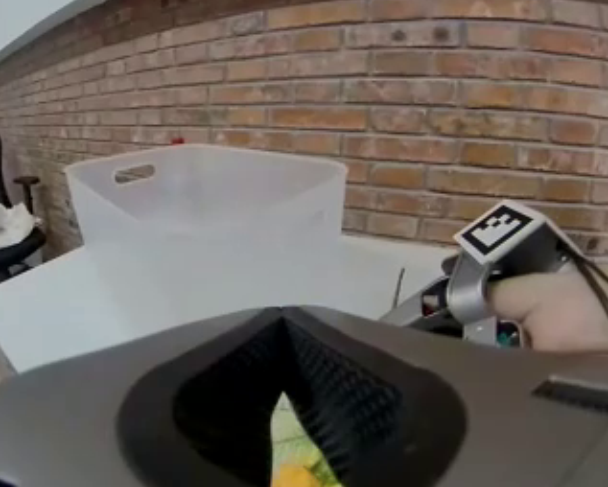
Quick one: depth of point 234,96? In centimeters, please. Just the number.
63.0
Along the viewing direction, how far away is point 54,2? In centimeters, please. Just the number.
52.7
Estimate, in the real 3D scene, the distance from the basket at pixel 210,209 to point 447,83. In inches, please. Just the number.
20.7
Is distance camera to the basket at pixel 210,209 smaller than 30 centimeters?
No.
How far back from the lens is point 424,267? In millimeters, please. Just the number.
565
